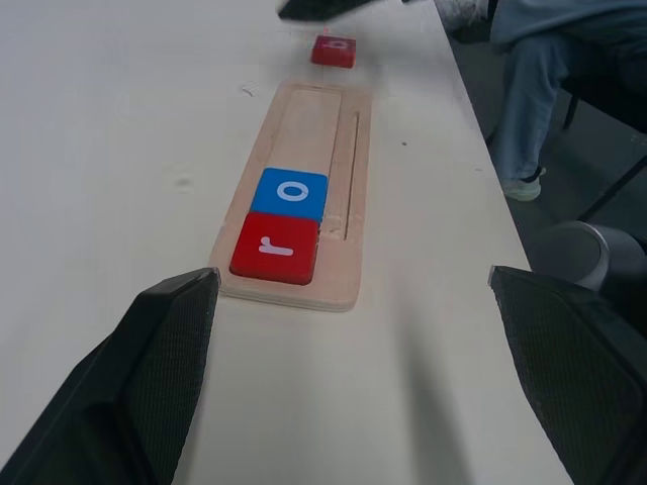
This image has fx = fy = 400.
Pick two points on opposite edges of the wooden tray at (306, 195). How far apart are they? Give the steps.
Actual size: about 5.3 cm
Opposite edges: (236, 189), (364, 201)
Size in pixels = sqrt((364 - 236)^2 + (201 - 189)^2) = 129 px
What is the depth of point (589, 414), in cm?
6.7
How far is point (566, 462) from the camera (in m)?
0.07
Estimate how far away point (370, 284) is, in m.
0.15
